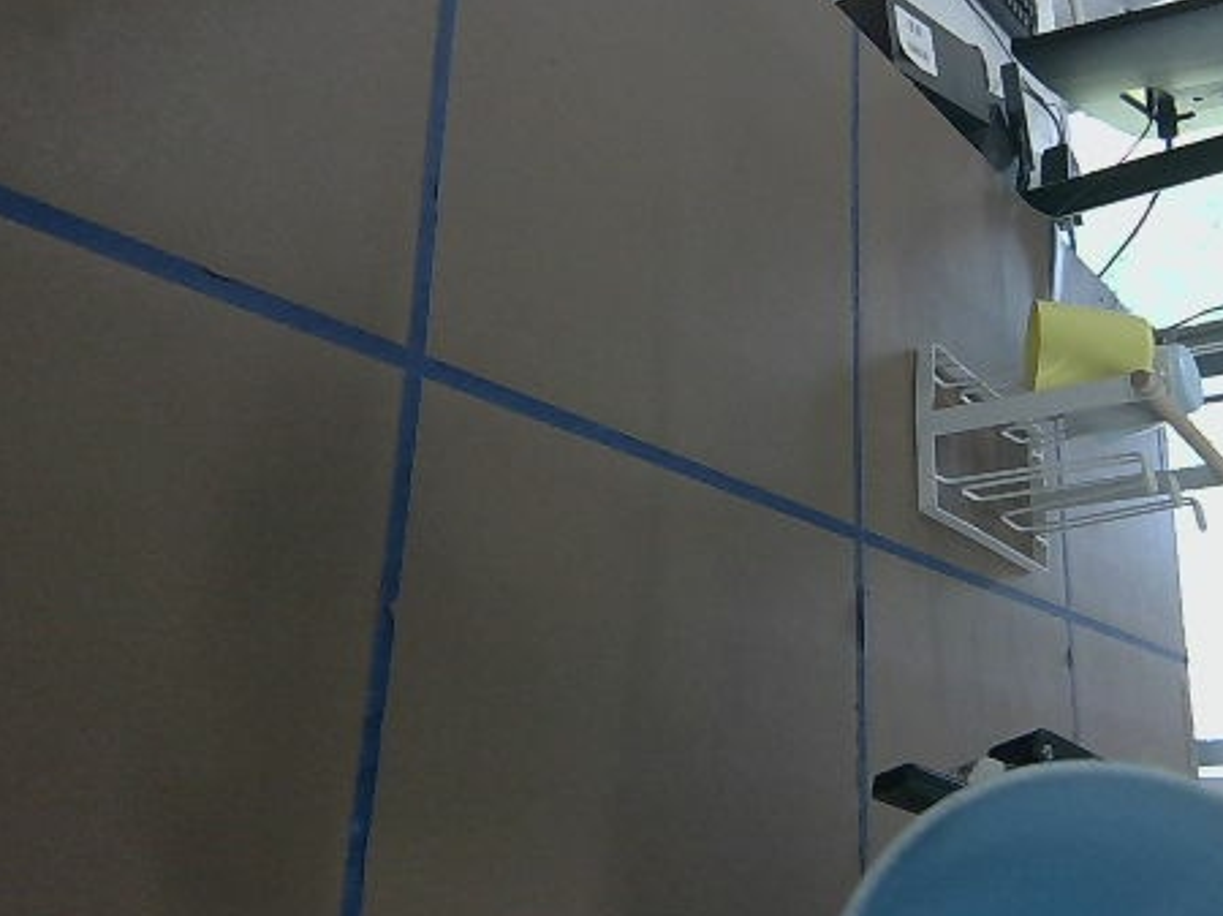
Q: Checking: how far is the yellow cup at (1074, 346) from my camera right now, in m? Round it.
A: approx. 0.91m
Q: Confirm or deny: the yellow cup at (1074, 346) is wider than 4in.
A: no
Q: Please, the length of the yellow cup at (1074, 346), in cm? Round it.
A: approx. 9cm
